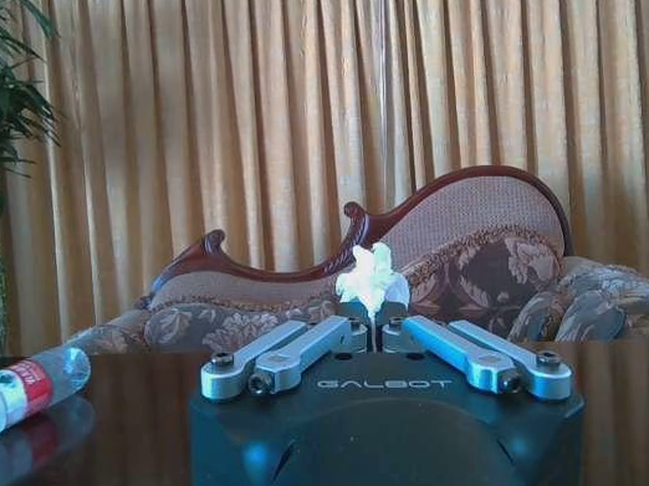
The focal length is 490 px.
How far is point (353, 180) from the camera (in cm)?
240.9
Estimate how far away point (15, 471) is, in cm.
45.1
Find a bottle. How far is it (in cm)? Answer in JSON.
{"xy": [14, 393], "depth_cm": 52.5}
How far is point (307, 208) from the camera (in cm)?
246.7
